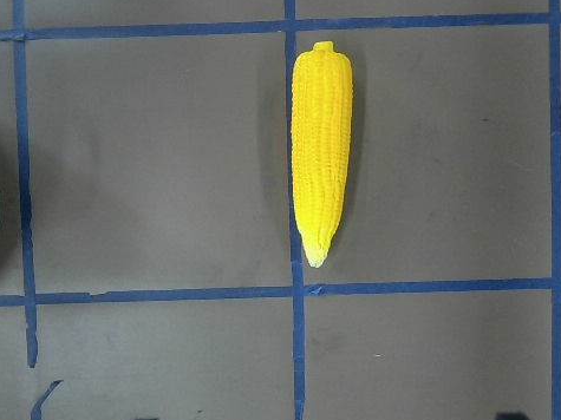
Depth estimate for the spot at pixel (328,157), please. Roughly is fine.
It's 45 centimeters away.
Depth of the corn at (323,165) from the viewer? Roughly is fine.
Estimated at 45 centimeters.
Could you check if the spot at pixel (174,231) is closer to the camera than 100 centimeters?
Yes.
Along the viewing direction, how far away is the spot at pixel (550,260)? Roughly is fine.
I'd estimate 49 centimeters.
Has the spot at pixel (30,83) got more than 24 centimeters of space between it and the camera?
Yes.
